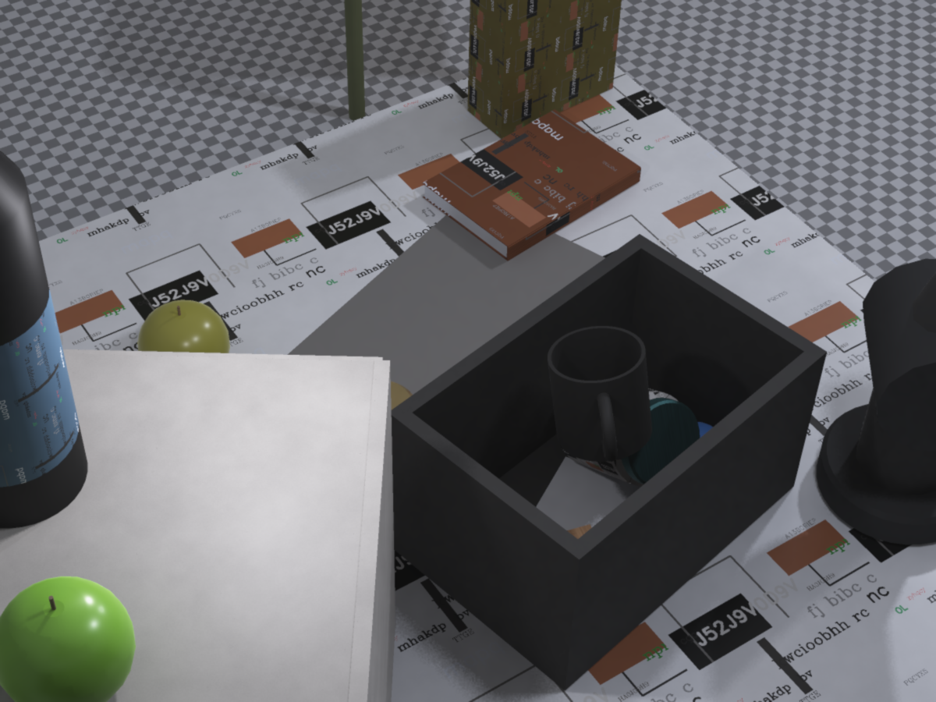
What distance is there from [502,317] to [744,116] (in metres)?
1.380

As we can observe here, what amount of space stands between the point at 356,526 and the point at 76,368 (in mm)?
238

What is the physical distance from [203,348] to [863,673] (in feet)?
2.074

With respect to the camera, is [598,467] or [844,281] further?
[844,281]

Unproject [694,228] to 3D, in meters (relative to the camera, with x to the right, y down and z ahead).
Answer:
(0.233, -0.126, 1.714)

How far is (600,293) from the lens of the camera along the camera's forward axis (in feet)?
4.670

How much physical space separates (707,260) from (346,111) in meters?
1.301

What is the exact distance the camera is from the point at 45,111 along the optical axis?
2842 millimetres

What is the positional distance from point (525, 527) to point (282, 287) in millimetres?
505

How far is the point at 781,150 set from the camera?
280.6cm

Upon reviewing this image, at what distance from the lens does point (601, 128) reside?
182.8cm

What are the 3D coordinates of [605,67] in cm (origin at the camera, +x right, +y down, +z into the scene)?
(15.2, -31.4, 184.7)

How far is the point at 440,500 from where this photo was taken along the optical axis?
1.308m

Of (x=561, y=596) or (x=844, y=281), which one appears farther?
(x=844, y=281)

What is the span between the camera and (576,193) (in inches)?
67.63

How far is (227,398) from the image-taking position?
1119 millimetres

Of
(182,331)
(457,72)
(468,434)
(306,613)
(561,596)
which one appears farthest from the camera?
(457,72)

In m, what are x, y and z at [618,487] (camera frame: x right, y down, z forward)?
(0.132, 0.119, 1.457)

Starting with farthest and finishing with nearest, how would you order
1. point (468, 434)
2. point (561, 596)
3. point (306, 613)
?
point (468, 434) → point (561, 596) → point (306, 613)

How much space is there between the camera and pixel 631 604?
1.328 meters

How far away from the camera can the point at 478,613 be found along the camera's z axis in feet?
4.466

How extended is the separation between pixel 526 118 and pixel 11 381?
37.76 inches

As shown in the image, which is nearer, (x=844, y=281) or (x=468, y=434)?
(x=468, y=434)
